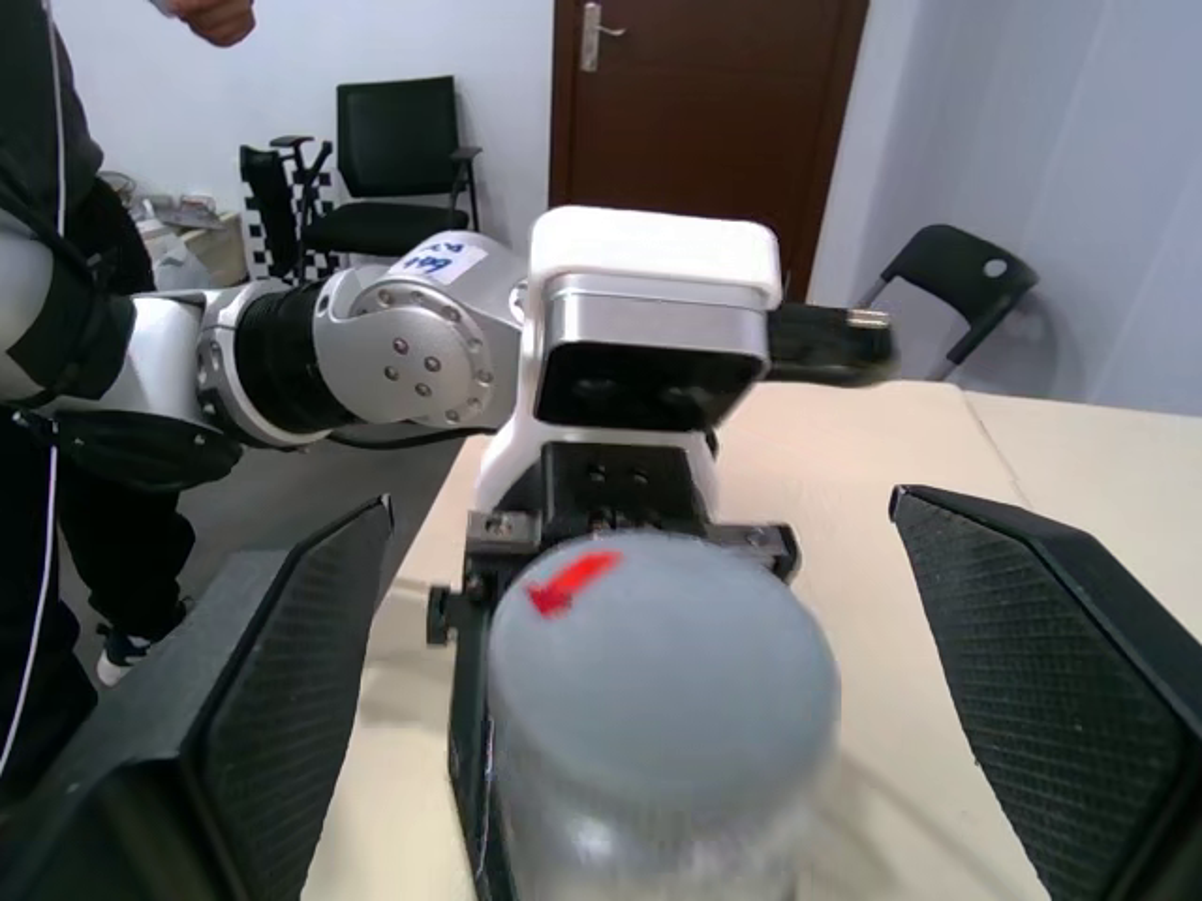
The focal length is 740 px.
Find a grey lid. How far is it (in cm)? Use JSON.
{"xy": [682, 686], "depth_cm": 8.5}
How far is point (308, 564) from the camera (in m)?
0.08
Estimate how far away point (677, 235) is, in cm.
13.3
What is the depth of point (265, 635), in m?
0.07
